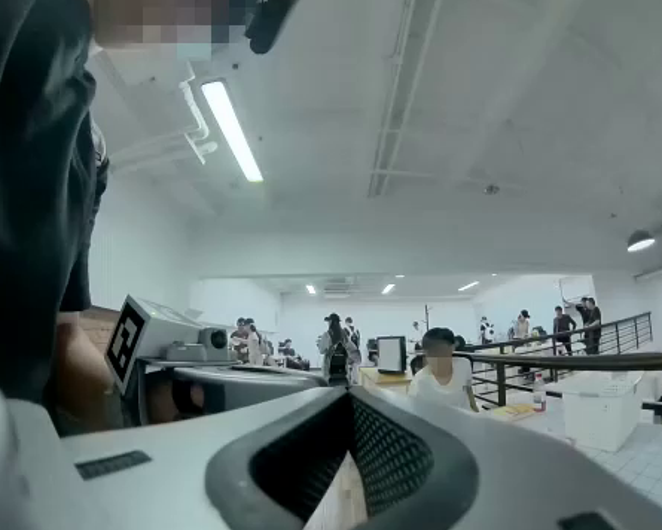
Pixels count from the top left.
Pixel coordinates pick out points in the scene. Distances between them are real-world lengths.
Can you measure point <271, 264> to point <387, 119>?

~8ft.

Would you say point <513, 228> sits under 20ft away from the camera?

Yes.

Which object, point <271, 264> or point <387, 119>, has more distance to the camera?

Point <271, 264>.

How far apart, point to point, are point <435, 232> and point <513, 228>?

~5ft.

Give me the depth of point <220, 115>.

~5ft.

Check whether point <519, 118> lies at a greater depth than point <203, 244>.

No.

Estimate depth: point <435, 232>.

~11ft.

